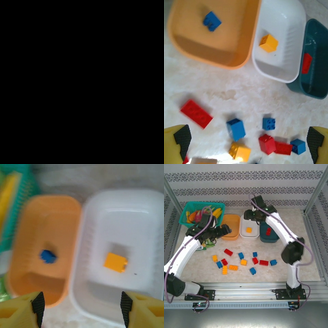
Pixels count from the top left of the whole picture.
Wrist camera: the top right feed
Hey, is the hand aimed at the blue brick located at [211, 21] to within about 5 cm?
no
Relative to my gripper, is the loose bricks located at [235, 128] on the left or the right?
Left, no doubt.
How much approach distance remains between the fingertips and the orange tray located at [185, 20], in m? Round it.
The orange tray located at [185, 20] is 0.25 m ahead.
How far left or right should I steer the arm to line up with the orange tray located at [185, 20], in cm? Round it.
It's 14 cm to the left.
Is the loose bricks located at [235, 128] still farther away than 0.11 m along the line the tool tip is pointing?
yes
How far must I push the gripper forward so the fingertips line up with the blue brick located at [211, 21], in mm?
Approx. 245 mm.
